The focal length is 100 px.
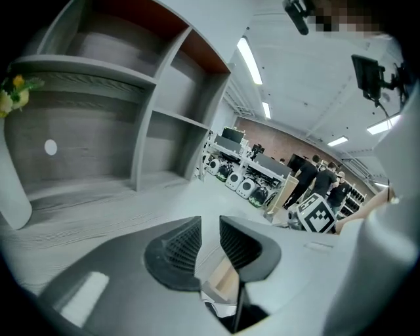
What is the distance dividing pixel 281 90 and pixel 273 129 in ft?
8.405

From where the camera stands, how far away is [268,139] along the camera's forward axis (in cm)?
443.0

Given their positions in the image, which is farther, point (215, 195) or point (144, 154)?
point (215, 195)

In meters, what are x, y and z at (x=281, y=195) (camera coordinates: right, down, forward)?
(1.374, 0.530, 1.608)

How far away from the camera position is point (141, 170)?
0.389 m

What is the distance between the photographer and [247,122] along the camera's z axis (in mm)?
4885

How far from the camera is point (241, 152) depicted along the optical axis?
2448 millimetres

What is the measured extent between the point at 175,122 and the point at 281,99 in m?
3.721

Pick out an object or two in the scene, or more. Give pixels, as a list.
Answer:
- drawer [223, 281]

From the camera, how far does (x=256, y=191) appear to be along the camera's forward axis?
1.915 meters

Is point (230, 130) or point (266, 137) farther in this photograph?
point (266, 137)

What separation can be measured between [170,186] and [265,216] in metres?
1.997

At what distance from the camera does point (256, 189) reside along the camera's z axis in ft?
6.408

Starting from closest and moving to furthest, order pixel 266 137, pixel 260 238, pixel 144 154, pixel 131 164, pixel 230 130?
1. pixel 260 238
2. pixel 131 164
3. pixel 144 154
4. pixel 230 130
5. pixel 266 137

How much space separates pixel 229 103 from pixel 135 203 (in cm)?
498.2

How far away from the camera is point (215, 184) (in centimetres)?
228.2

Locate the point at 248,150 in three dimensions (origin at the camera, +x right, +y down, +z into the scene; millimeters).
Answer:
(1068, -468, 2513)

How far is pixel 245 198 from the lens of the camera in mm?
2083
